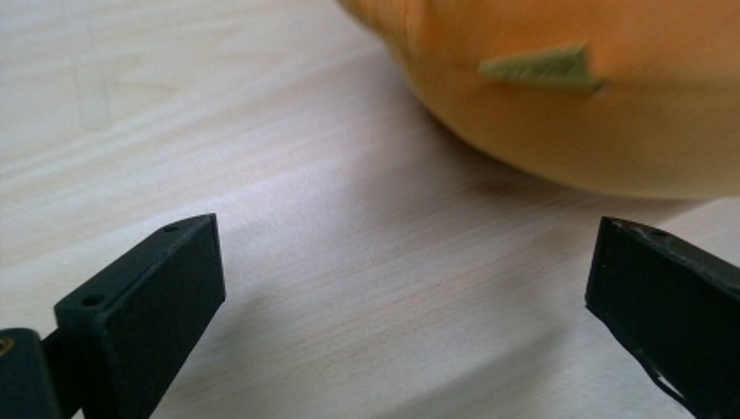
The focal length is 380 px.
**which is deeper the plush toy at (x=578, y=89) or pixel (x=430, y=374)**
pixel (x=430, y=374)

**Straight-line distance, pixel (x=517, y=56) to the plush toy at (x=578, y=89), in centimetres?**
approximately 1.2 centimeters

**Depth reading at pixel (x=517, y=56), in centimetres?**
approximately 6.9 centimeters

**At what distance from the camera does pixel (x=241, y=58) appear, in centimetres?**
approximately 14.3 centimeters

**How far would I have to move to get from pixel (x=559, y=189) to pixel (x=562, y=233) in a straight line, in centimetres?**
approximately 1.6 centimeters

